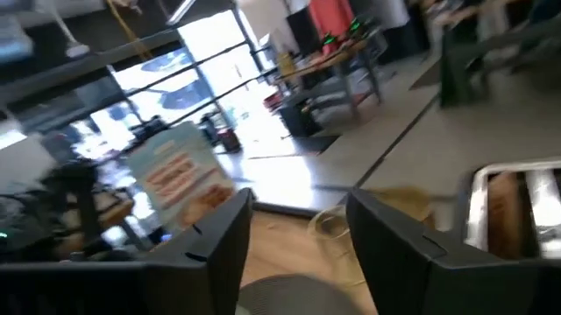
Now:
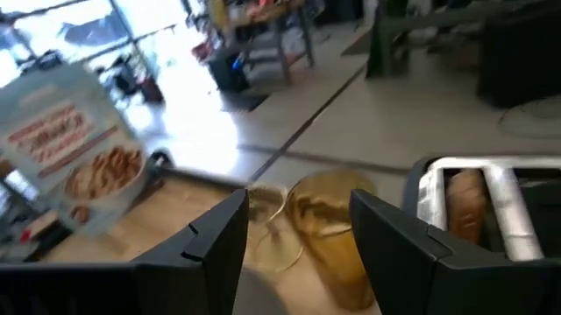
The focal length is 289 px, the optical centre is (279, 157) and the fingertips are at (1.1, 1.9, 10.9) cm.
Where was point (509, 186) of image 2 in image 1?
[549, 187]
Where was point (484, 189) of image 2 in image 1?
[524, 189]
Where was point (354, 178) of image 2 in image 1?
[415, 200]
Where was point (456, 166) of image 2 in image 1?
[499, 171]
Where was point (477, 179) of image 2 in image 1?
[515, 181]
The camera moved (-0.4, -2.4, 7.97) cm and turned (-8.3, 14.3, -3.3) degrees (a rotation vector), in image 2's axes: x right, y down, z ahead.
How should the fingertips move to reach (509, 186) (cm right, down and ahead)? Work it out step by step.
Same point in image 1: (549, 187)
Lens distortion: small
Without the rotation = (549, 187) rotated by (8.3, -14.3, 3.3) degrees = (436, 154)
Parallax in x = 436 - 509 = -73 px
Pixels from centre = 436 - 279 = 157 px
Depth = (focal length * move right - pixels from centre * move ahead) / parallax = (289 * (-0.4) - 157 * 7.97) / (-73) = (-115.6 - 1251.29) / (-73) = -1366.89 / (-73) = 18.7 cm
Right of the camera ≈ 15.1 cm
Down from the camera ≈ 1.9 cm
Offset = (right, down, depth) - fingertips = (15.1, 1.9, 18.7) - (1.1, 1.9, 10.9) = (14.0, 0.0, 7.8) cm
Would the fingertips close on that exact spot? no
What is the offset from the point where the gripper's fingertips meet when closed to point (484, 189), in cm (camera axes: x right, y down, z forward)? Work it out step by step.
Same point in image 1: (524, 189)
Lens distortion: small
Without the rotation = (524, 189) rotated by (8.3, -14.3, 3.3) degrees = (418, 155)
Parallax in x = 418 - 484 = -66 px
Pixels from centre = 418 - 279 = 139 px
Depth = (focal length * move right - pixels from centre * move ahead) / parallax = (289 * (-0.4) - 139 * 7.97) / (-66) = (-115.6 - 1107.83) / (-66) = -1223.43 / (-66) = 18.5 cm
Right of the camera ≈ 13.3 cm
Down from the camera ≈ 2.1 cm
Offset = (right, down, depth) - fingertips = (13.3, 2.1, 18.5) - (1.1, 1.9, 10.9) = (12.2, 0.2, 7.6) cm
Would the fingertips close on that exact spot? no
